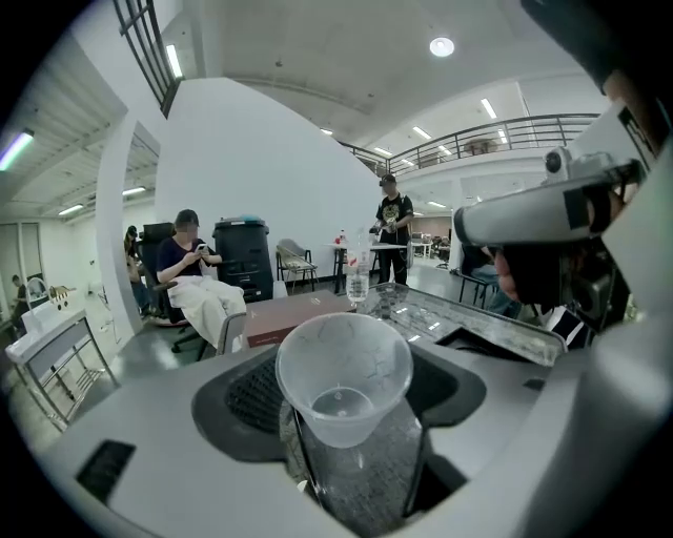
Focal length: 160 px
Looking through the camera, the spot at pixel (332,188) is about 2.64 m away.
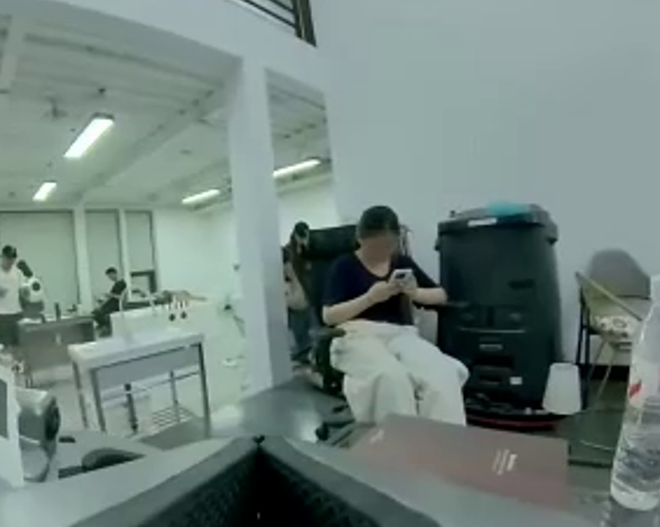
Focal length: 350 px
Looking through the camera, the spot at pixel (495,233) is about 1.63 m away.
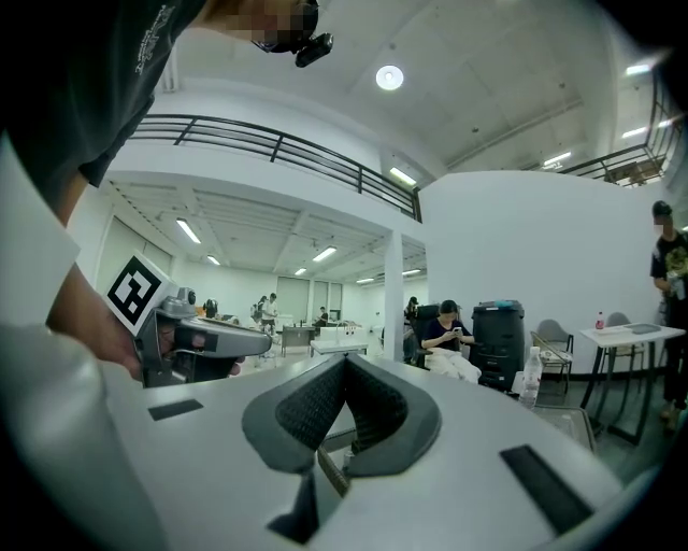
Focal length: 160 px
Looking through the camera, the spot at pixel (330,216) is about 2.39 m away.
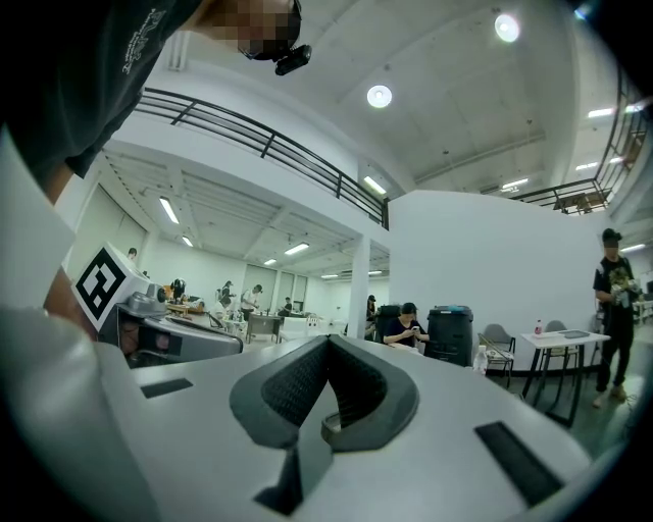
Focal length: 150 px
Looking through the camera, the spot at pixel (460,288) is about 2.05 m away.
